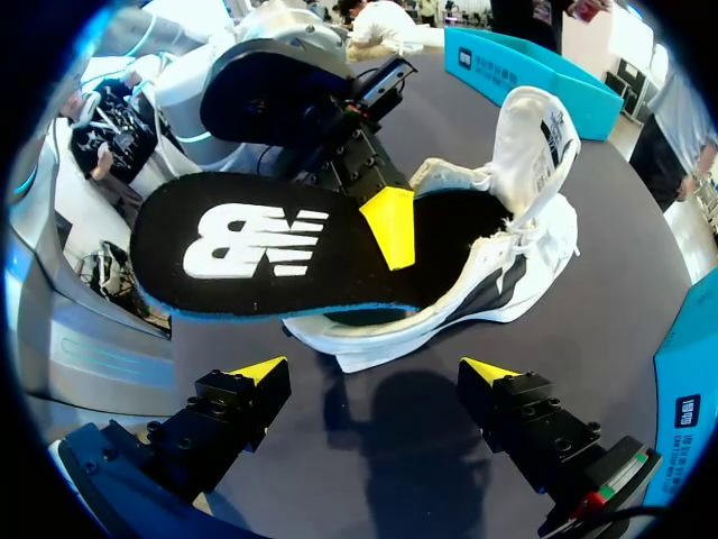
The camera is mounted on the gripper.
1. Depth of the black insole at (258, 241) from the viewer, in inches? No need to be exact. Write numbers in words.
Three inches.
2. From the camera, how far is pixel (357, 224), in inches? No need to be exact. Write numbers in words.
Four inches.
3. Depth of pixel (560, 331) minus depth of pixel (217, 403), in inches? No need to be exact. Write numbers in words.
Five inches.
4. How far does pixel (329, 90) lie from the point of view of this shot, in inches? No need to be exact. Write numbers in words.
Four inches.
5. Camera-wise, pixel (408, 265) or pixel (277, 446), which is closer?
Pixel (408, 265).
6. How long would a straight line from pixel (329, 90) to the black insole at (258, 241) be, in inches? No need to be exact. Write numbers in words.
Four inches.
